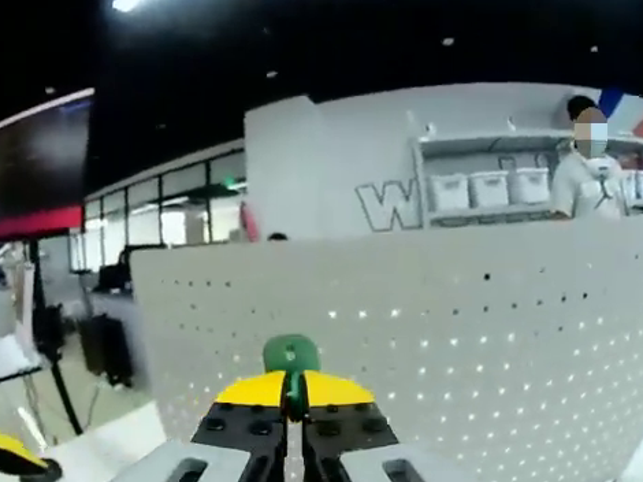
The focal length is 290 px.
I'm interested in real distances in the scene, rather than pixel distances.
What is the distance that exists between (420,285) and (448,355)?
0.065 meters

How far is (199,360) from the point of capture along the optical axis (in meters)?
0.285

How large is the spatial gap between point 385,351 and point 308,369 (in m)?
0.125

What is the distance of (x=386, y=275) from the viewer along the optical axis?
0.224 metres

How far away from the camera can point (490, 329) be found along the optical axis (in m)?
0.198

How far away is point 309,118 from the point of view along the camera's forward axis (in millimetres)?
2756

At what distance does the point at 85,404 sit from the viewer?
1.408 meters

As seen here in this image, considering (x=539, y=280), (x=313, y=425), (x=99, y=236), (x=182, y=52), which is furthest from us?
(x=99, y=236)

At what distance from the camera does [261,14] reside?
5.411ft

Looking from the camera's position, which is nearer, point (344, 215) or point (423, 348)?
point (423, 348)

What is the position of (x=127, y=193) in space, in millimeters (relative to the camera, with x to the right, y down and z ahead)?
(-3537, -872, 4426)

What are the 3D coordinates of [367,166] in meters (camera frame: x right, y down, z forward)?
(0.449, -0.714, 2.712)

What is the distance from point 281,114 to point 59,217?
8.937ft

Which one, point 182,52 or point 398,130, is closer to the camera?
point 182,52

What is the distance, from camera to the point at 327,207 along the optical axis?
2.821m

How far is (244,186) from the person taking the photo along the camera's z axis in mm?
3682

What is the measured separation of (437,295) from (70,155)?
0.706m
